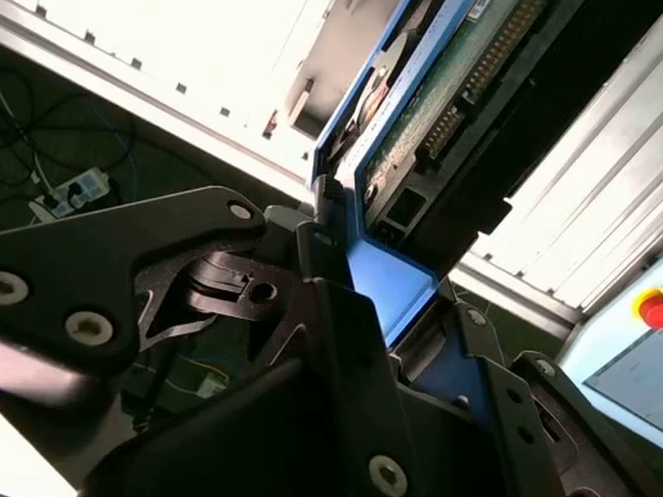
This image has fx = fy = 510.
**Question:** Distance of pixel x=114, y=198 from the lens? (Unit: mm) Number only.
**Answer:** 1365

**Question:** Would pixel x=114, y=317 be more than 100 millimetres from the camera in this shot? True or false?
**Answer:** false

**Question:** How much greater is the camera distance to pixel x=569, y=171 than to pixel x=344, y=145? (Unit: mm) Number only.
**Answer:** 250

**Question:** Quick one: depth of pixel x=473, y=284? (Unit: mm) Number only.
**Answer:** 505

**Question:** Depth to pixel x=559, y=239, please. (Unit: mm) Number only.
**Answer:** 480

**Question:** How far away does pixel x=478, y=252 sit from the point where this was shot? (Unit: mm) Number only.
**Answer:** 487

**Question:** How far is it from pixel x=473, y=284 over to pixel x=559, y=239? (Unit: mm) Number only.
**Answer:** 89

